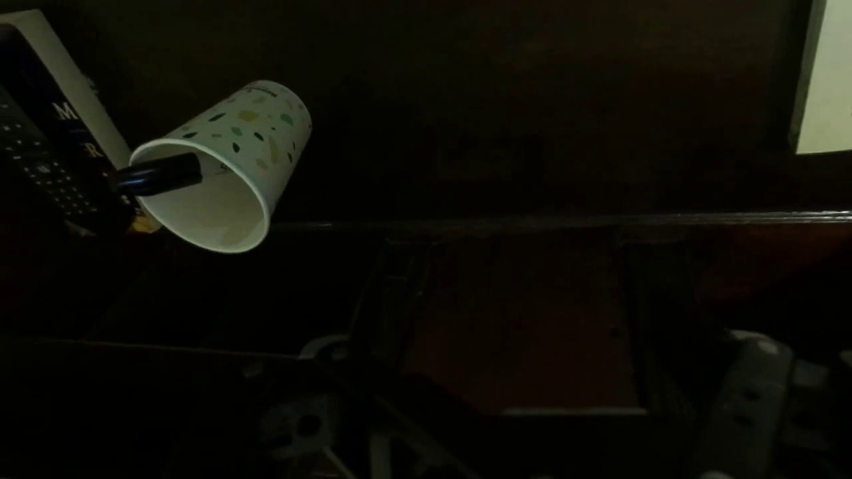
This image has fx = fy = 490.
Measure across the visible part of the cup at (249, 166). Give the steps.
Real span ≈ 12.3 cm
Edge pixels: (157, 219), (310, 132)
Apparent span = √((310 − 157)² + (219 − 132)²) = 176 px
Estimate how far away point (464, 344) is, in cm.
34.8
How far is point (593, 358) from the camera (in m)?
0.32
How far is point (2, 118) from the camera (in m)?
0.37
